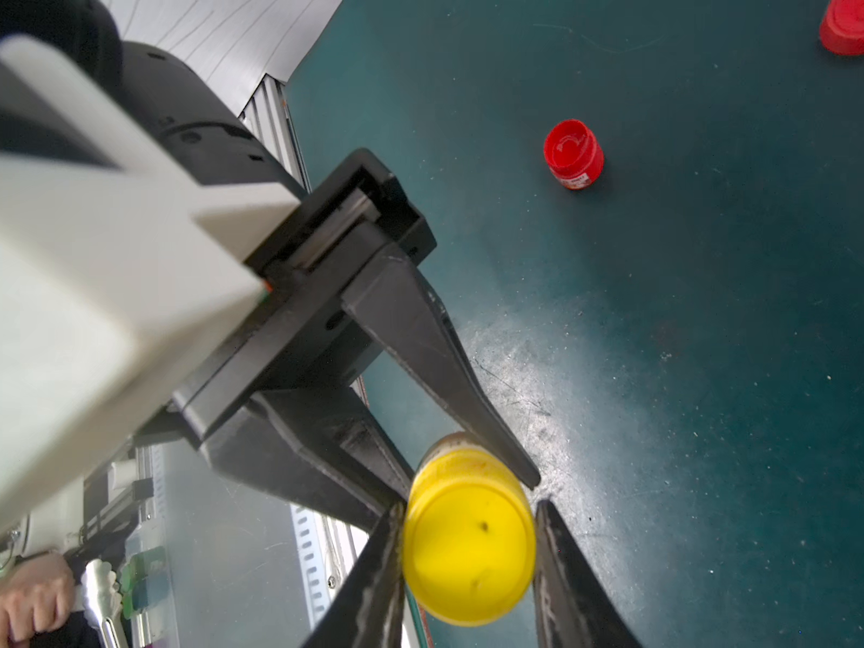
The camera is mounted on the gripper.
Q: If a horizontal line sweeps up the photo from its bottom edge, which would it touch first, the yellow lid near column 468, row 559 or the red paint jar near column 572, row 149?
A: the yellow lid
Q: In the camera image, which side of the red paint jar, left or right, is the one nearer the gripper?
A: left
Q: To push the red paint jar off the nearer of the photo's left and right edges, which side of it do I poke, left or right?
A: left
Q: Where would you grab the red lid near column 860, row 25, its left or right side, to pull it in toward the middle of the image?
A: left
Q: Would it be incorrect to say the red paint jar sits farther from the lens than the yellow lid near column 468, row 559?
A: no
Q: If the yellow lid near column 468, row 559 were mistakenly moved to exactly where the red lid near column 860, row 25 is, would it shift to the left or right?
A: right
